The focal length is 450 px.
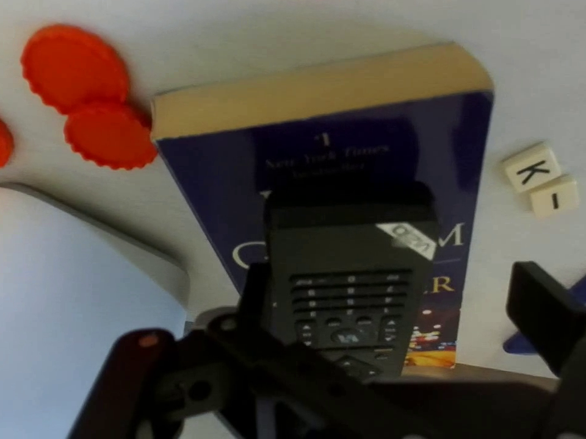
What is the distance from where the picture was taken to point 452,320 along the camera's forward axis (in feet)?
0.751

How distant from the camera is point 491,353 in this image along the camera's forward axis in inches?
12.72

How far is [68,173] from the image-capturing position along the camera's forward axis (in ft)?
0.623

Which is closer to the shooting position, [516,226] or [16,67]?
[16,67]

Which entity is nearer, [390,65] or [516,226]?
[390,65]

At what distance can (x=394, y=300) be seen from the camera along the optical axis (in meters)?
0.166

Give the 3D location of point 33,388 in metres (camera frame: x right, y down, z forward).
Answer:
(-0.083, 0.054, 0.147)

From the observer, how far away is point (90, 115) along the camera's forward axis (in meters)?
0.158

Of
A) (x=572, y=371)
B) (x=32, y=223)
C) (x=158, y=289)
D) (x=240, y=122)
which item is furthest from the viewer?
(x=158, y=289)

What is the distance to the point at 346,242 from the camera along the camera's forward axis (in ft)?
0.468

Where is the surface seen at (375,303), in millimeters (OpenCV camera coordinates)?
(31, 32, 167)

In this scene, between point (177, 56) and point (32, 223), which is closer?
point (177, 56)

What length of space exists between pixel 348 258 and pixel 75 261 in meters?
0.109

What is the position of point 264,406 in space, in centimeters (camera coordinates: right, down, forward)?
(-0.6, 4.0, 9.6)

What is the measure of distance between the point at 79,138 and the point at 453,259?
156 millimetres

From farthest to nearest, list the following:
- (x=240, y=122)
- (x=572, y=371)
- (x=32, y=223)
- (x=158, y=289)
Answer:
1. (x=158, y=289)
2. (x=32, y=223)
3. (x=240, y=122)
4. (x=572, y=371)

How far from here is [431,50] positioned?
0.144 m

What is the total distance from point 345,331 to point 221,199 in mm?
73

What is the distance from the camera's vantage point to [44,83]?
153 mm

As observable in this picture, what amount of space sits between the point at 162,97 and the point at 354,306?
10.3 cm

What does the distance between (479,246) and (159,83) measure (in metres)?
0.169

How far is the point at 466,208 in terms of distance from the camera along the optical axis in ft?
0.539

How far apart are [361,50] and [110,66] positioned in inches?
3.25
